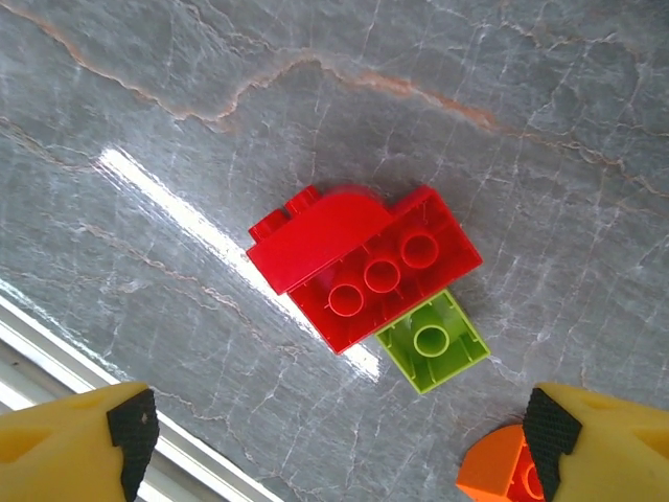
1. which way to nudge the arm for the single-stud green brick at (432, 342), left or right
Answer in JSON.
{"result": "right"}
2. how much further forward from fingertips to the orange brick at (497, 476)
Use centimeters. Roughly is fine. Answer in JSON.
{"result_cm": 4}
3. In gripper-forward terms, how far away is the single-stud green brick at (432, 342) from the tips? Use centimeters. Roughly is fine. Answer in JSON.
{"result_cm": 6}
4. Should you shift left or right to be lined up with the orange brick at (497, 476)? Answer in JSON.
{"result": "right"}
